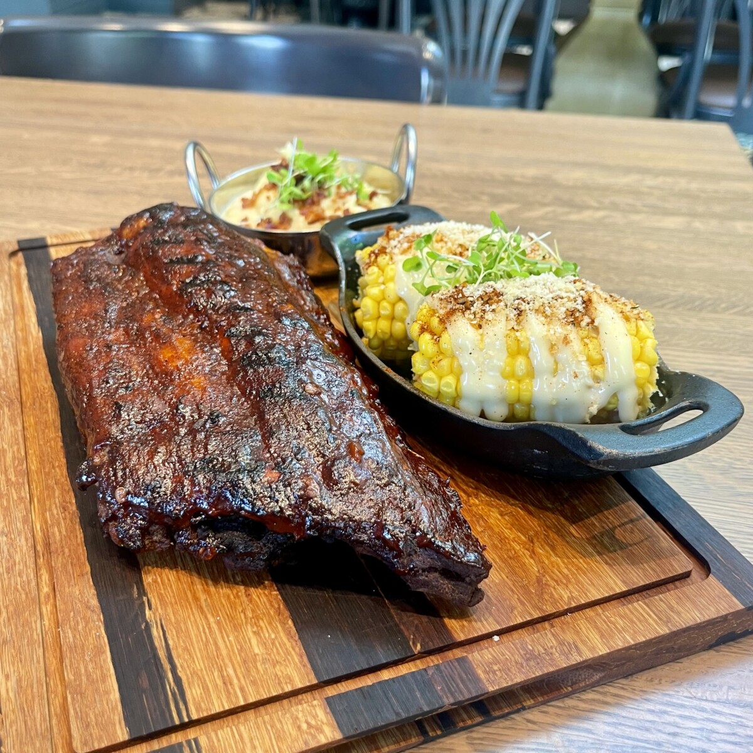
Operator: Which is closest to the camera between the stainless steel bowl rim and the surface at (349, 312)?
Robot: the surface at (349, 312)
Operator: Identify the one closer to the camera: the surface at (625, 227) or the cast iron serving dish near (531, 434).
Robot: the cast iron serving dish near (531, 434)
Operator: Tell me the distance between the camera and the grilled rib meat.
Robot: roughly 42.7 cm
